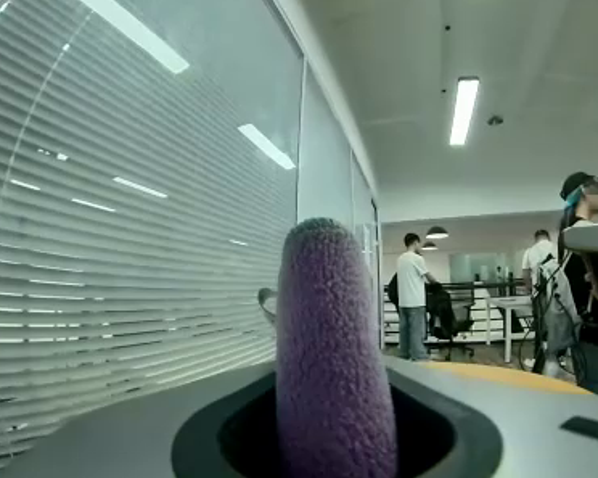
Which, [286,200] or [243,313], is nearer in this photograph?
[243,313]

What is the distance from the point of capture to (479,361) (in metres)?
2.350

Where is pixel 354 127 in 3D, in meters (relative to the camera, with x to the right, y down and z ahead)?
(0.596, -1.236, 2.491)

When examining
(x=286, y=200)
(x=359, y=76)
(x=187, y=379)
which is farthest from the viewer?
(x=359, y=76)

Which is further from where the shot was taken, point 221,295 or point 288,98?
point 288,98

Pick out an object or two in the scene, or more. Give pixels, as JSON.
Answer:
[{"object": "purple cloth", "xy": [333, 377]}]

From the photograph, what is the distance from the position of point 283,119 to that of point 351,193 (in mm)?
1236

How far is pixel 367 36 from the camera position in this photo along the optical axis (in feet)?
6.884

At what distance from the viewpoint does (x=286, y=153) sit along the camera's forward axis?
1.055 meters

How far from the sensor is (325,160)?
1.529 meters

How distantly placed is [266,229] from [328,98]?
1.300m

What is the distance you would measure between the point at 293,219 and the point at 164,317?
691 millimetres

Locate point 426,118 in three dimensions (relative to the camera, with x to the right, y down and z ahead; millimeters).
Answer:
(1960, -1903, 3227)

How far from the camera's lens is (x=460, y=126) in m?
2.352

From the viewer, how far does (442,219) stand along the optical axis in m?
3.795

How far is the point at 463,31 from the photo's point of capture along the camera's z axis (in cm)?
185.1

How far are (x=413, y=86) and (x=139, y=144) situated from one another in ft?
11.456

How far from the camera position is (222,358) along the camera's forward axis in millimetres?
639
